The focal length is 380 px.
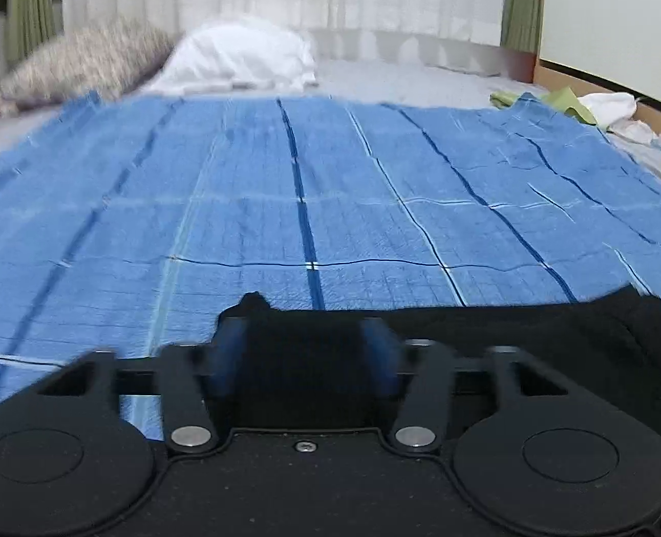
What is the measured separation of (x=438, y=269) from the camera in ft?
0.978

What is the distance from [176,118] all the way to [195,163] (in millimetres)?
201

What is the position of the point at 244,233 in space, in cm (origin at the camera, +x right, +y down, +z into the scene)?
(-7.3, -3.0, 32.3)

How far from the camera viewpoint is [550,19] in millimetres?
1149

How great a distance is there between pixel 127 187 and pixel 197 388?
0.387 meters

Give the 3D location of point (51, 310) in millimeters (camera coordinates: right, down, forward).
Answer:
(-201, 36, 224)

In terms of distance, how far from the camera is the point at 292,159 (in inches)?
17.88

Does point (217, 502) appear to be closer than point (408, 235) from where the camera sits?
Yes

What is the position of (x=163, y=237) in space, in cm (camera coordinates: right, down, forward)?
(-14.5, -2.5, 30.9)

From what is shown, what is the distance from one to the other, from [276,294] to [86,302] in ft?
0.462

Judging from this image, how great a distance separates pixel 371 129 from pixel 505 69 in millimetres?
1450

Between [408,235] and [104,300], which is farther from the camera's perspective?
[408,235]

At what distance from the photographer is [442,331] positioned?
0.221 m

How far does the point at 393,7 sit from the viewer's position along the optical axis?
4.337ft

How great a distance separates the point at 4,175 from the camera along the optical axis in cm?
38.7

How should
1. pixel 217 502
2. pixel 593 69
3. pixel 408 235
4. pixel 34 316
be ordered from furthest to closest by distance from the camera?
pixel 593 69 > pixel 408 235 > pixel 34 316 > pixel 217 502

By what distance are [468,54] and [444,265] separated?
1625 millimetres

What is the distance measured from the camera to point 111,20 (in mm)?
945

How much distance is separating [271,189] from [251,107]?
322mm

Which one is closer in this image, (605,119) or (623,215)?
(623,215)

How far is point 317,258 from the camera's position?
0.302m

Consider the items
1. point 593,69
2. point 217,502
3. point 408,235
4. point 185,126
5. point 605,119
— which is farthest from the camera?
point 593,69

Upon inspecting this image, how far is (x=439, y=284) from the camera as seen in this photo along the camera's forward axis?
0.283 meters
